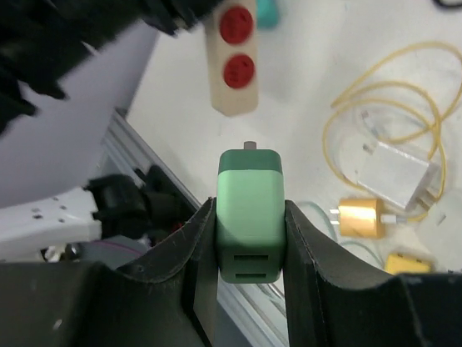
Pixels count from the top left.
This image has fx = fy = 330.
If you stuck a marker halfway between the beige socket strip and the white plug at pixel (459, 231), which side of the marker would the white plug at pixel (459, 231) be on, left or right? Right
Starting a slow upward pan at the bottom of the picture, which would a viewer see before the other: the green plug at pixel (250, 191) or the beige socket strip? The green plug
Which would be less likely to stick out past the edges of a small coaster if placed on it, the beige socket strip or the green plug at pixel (250, 191)? The green plug
If the white plug at pixel (459, 231) were knocked straight sideways toward the closer of the photo's left and right edges, which edge would it head for, left or right? Right
Which direction should the green plug at pixel (250, 191) be pushed, away from the camera or toward the camera, so it ends up the same distance from the lens as the beige socket strip? Away from the camera
With the beige socket strip in the right hand and the green plug at pixel (250, 191) in the left, each pinched across its width, which hand has the smaller gap between its fingers, left arm or right arm? Left arm
